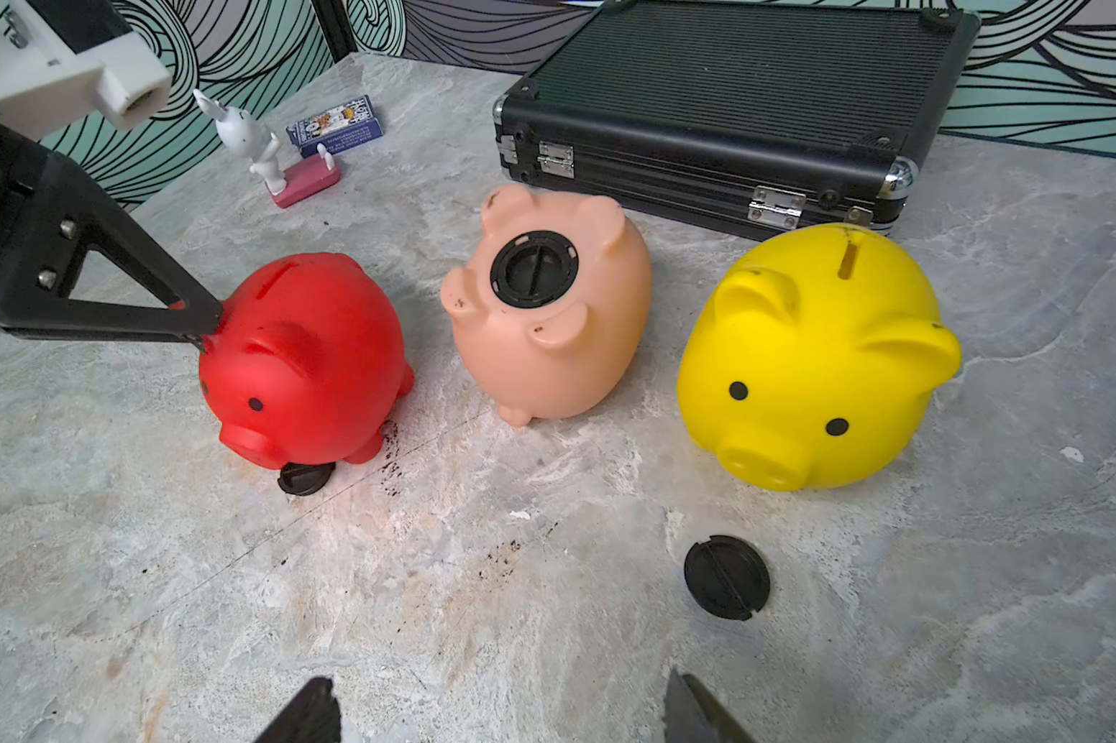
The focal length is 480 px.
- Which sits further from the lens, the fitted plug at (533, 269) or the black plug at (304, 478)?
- Farther: the black plug
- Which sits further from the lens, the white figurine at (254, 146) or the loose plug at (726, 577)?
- Farther: the white figurine
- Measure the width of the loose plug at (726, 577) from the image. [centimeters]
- I'd put it at 3.9 centimeters.
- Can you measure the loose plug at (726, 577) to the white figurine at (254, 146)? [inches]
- The distance is about 20.1 inches.
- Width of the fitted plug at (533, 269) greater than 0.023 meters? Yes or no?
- Yes
